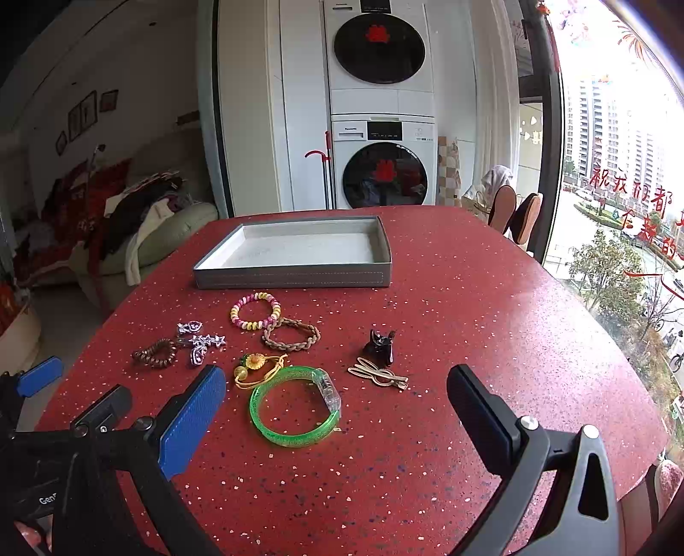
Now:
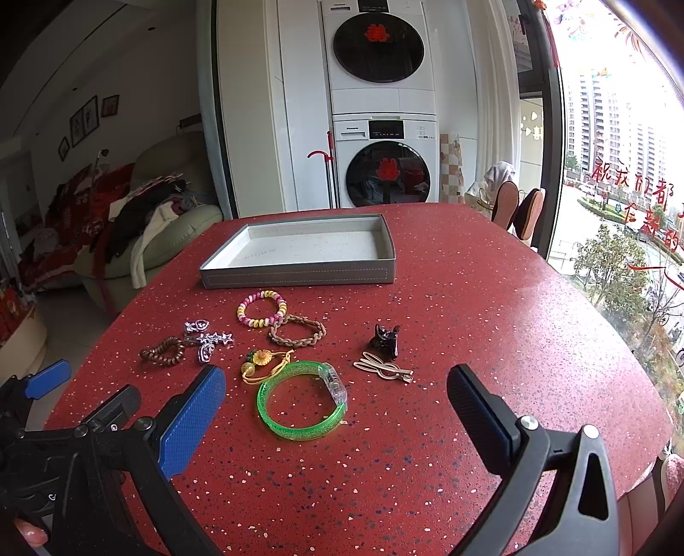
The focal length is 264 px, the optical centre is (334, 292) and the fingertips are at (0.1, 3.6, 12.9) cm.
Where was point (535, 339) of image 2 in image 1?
[531, 346]
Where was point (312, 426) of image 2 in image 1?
[305, 433]
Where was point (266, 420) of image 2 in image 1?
[259, 426]
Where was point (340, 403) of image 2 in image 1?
[333, 410]
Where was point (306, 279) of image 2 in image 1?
[300, 281]
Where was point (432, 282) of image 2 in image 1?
[428, 286]
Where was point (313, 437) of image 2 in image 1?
[305, 444]
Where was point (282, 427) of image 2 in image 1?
[275, 434]
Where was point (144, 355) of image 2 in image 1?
[136, 356]
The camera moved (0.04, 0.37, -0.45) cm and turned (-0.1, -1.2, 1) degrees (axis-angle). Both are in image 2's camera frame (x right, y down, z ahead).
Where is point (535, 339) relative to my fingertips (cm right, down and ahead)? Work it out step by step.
Same point in image 1: (531, 346)
Lens distortion: too large to triangulate
Estimated depth ≈ 22.9 cm
Right of the camera ≈ 22.5 cm
Down from the camera ≈ 5.3 cm
Offset = (right, down, depth) - fingertips = (22.5, 5.3, 22.9) - (0.1, 3.6, 12.9) = (22.4, 1.7, 10.0) cm
Between the fingers? no
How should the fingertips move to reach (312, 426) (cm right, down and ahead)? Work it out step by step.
Same point in image 1: (305, 433)
Lens distortion: too large to triangulate
Estimated depth ≈ 17.2 cm
Right of the camera ≈ -1.6 cm
Down from the camera ≈ 9.7 cm
Offset = (right, down, depth) - fingertips = (-1.6, 9.7, 17.2) - (0.1, 3.6, 12.9) = (-1.7, 6.1, 4.3) cm
Between the fingers? no
